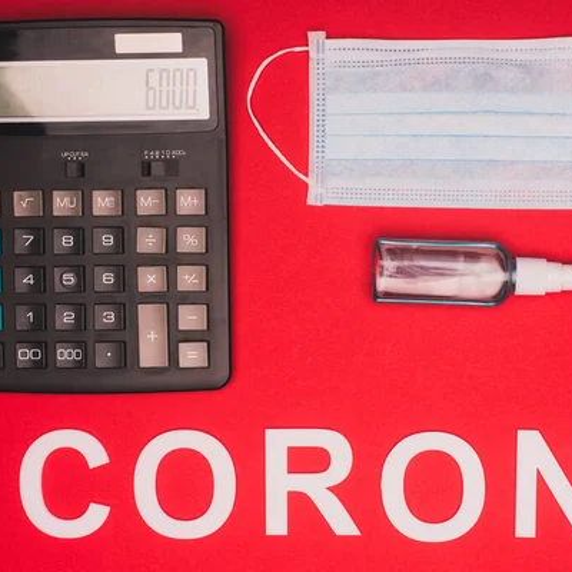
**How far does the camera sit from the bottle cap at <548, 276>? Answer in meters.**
0.508 m

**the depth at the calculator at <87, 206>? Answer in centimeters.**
50.8 cm

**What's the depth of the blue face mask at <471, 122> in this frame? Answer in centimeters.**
51.7 cm

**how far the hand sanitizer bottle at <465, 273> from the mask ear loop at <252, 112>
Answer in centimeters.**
14.7 cm

